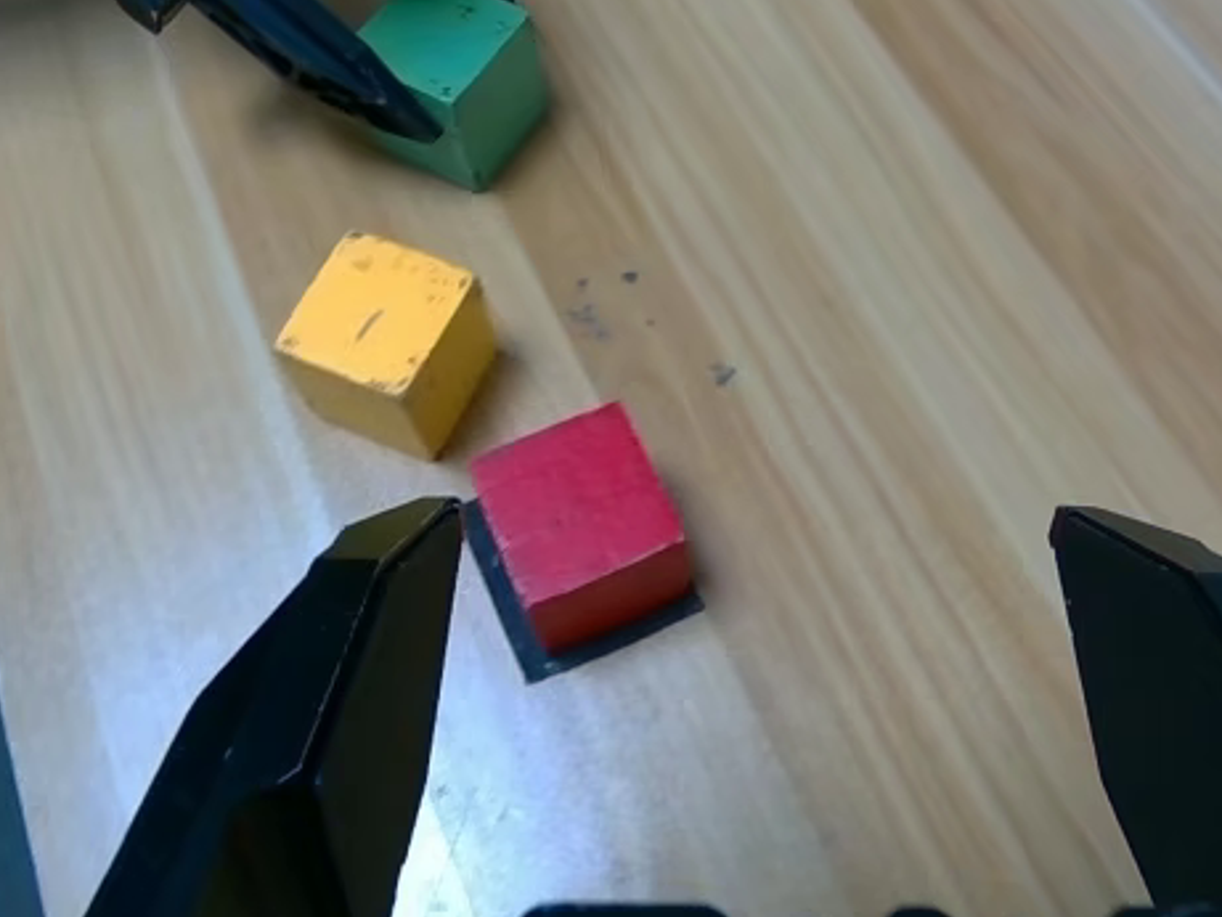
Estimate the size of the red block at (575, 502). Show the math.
Real size: about 5.1 cm
Edge pixels: (544, 429), (625, 622)
Size in the image = sqrt((625 - 544)^2 + (622 - 429)^2) = 209 px
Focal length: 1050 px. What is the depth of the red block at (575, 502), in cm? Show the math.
Depth = focal length * real size / size in the image = 1050 * 5.1 / 209 = 25.6 cm
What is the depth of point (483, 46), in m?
0.298
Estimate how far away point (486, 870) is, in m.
0.243
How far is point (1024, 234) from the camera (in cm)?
31.3
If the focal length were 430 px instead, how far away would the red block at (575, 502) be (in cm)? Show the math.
Depth = focal length * real size / size in the image = 430 * 5.1 / 209 = 10.5 cm
